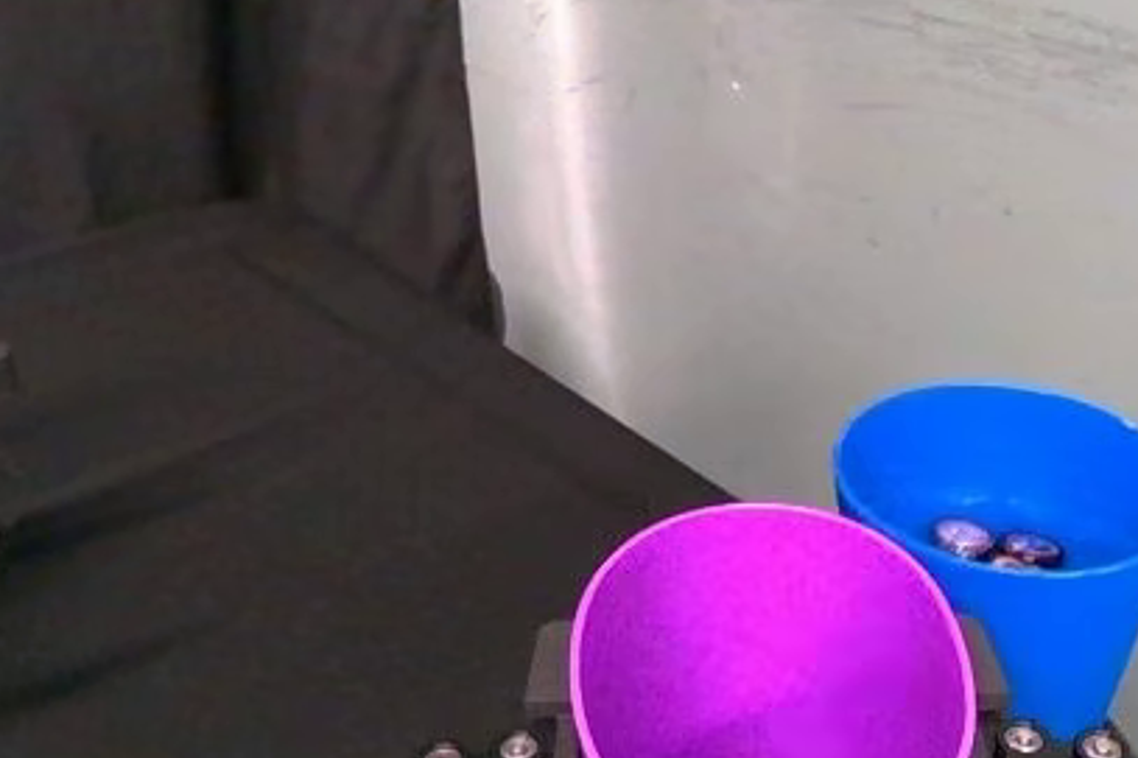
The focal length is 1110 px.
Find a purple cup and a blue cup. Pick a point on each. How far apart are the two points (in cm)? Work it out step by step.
Purple cup: pixel (773, 683), depth ≈ 17.1 cm
Blue cup: pixel (1013, 460), depth ≈ 23.2 cm
Gap in the image plane ≈ 6.2 cm
Depth gap = 23.2 - 17.1 = 6.1 cm
Straight-line distance = √(gap in the image plane² + depth gap²) = √(6.2² + 6.1²) = 8.7 cm
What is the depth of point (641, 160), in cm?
95.8
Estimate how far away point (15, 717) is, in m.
0.379
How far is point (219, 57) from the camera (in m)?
0.801
